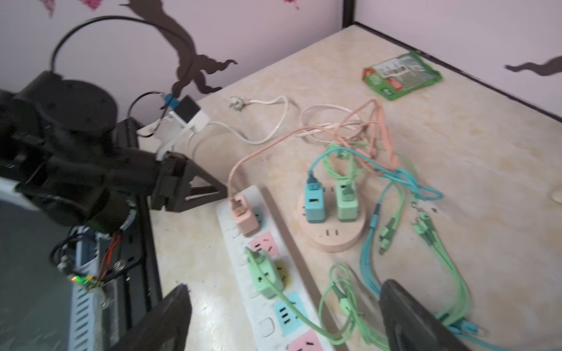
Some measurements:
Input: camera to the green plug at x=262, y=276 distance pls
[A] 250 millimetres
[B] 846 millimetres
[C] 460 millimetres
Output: A
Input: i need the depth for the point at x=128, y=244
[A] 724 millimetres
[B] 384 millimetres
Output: B
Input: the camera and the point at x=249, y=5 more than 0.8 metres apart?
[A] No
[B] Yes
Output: A
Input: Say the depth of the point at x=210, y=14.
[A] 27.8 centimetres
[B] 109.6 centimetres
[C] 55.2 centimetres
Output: C
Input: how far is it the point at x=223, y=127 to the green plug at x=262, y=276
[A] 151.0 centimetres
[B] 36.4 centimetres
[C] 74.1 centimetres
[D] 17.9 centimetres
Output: B
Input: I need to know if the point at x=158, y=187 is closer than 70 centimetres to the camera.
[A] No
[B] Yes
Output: B
